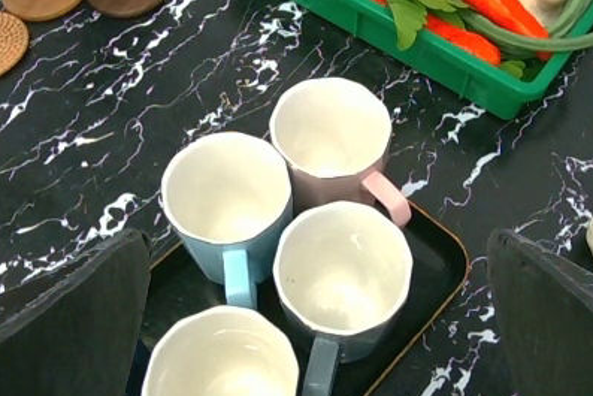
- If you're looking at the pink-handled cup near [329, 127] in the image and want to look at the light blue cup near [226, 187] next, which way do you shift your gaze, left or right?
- left
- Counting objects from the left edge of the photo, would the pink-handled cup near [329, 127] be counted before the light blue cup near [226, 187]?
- no
